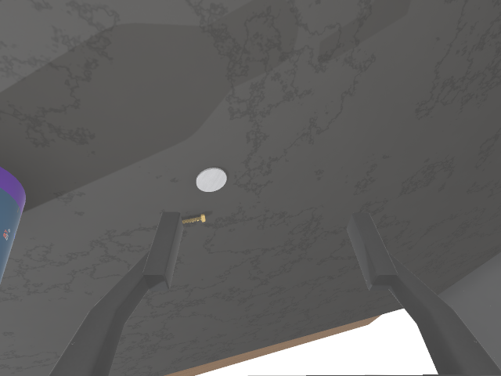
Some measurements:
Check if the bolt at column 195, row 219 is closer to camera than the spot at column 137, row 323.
Yes.

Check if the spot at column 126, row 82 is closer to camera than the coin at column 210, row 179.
Yes.

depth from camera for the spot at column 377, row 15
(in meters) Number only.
0.175

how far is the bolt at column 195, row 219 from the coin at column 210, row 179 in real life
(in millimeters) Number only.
47

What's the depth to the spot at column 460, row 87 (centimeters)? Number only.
24.6

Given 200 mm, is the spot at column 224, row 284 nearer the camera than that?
No.

